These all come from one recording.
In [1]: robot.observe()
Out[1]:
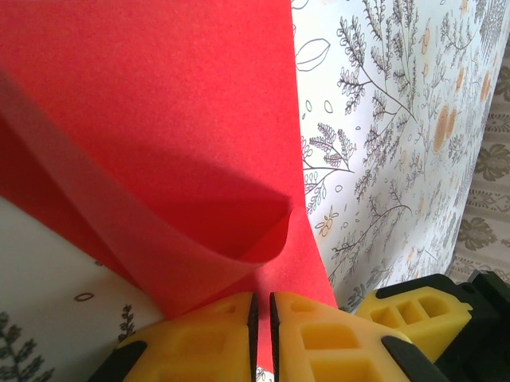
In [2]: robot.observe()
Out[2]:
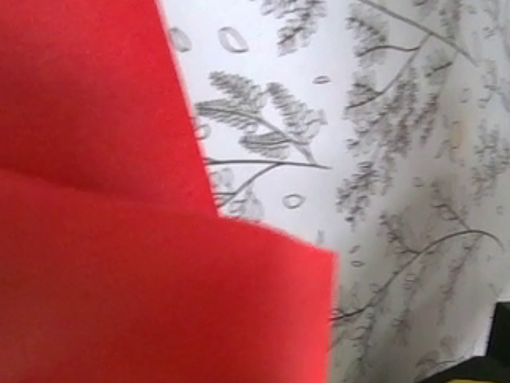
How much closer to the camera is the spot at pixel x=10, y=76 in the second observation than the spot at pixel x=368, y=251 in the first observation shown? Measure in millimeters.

103

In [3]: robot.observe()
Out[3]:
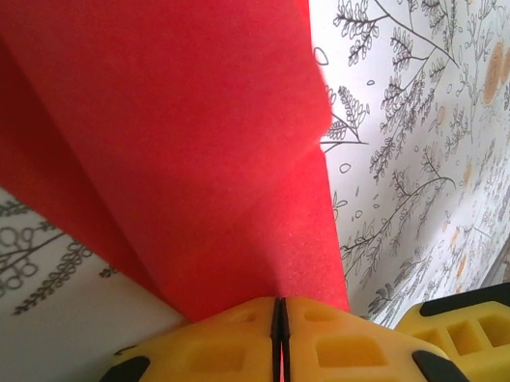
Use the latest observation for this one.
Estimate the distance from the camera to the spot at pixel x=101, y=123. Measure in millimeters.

54

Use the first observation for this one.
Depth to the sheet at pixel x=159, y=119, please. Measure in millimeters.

60

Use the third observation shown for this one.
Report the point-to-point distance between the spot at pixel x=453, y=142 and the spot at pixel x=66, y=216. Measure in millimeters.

200

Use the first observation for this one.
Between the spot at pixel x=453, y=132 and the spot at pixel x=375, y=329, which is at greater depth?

spot at pixel x=453, y=132

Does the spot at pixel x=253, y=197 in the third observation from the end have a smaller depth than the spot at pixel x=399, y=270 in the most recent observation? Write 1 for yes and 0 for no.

1

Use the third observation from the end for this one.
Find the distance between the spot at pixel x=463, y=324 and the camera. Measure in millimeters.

132

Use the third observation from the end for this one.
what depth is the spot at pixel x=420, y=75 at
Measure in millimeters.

184

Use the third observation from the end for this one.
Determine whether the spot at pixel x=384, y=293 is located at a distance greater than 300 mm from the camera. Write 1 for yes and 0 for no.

0

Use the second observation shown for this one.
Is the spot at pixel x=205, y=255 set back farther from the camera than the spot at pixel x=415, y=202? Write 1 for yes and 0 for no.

0

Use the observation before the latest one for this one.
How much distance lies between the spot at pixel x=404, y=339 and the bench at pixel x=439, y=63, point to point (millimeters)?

84

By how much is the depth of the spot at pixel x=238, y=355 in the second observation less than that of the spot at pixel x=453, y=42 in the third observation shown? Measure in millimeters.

63

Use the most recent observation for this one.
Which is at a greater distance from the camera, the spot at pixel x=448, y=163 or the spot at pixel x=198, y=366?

spot at pixel x=448, y=163

